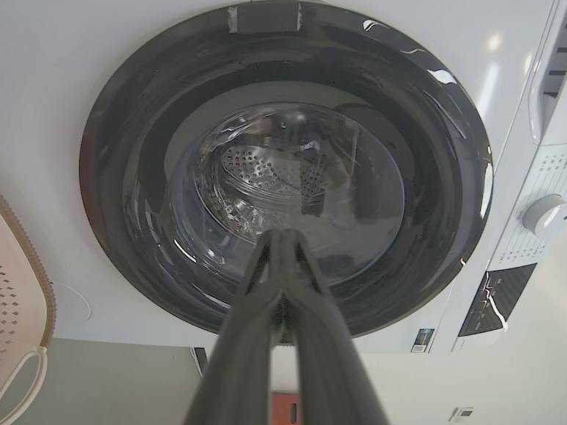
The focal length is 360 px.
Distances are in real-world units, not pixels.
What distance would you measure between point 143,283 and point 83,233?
0.351ft

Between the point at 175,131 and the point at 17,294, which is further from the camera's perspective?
the point at 17,294

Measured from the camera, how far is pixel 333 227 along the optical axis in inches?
20.02

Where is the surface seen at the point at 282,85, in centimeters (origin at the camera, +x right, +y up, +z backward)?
(-0.1, 13.0, -35.9)

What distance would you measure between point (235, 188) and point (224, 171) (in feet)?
0.10

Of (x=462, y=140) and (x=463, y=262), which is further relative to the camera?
(x=463, y=262)

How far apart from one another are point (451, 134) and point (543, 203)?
181 millimetres

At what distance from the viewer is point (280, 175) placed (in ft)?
1.53

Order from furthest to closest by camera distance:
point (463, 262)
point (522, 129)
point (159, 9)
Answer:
point (463, 262) > point (522, 129) > point (159, 9)

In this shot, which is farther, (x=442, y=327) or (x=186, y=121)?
(x=442, y=327)

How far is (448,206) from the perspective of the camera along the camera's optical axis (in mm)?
414

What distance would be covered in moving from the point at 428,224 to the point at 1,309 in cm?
56.7

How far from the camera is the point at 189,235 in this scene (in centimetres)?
49.8

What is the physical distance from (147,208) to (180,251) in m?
0.08

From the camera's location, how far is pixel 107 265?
52.7cm

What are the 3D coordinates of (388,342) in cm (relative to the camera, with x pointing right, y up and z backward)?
(17.5, -21.7, -61.0)

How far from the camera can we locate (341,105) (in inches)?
14.64

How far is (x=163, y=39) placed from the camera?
32.3 cm

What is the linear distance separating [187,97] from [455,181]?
0.30 metres

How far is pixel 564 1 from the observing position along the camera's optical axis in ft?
0.98

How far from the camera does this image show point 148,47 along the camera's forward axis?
1.073ft

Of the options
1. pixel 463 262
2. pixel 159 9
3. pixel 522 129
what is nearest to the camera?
pixel 159 9

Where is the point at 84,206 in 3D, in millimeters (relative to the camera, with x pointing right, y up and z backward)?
(-244, 7, -437)
